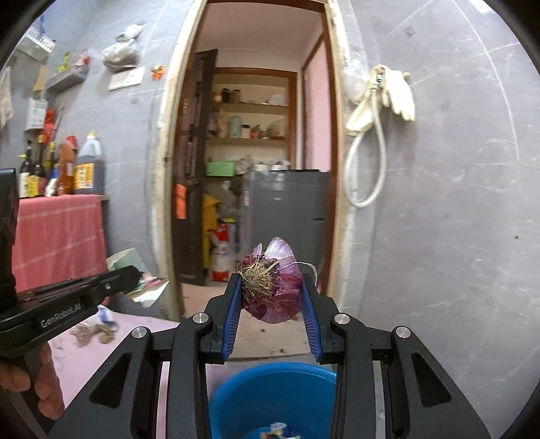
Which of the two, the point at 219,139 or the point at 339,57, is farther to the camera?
the point at 219,139

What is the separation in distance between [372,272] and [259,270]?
0.81 m

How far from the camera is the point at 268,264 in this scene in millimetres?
108

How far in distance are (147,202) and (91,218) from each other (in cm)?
22.7

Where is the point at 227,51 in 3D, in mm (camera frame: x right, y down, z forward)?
(-420, -1820, 1583)

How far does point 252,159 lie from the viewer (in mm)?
1951

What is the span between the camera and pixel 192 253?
1515 mm

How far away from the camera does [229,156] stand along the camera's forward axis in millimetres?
1920

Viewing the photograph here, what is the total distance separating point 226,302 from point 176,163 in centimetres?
81.1

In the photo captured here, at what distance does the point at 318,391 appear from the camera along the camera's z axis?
1.020 ft

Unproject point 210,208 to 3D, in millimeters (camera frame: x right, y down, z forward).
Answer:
(-459, -133, 1602)

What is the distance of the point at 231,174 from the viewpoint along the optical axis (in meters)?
1.76

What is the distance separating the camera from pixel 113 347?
0.720ft

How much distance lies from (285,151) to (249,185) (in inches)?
42.26

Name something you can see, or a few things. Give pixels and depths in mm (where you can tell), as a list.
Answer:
- bucket [236, 398]: 272 mm
- red checked cloth [60, 232]

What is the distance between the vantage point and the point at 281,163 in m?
1.93

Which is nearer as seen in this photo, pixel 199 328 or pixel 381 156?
pixel 199 328

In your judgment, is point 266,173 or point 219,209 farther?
point 219,209
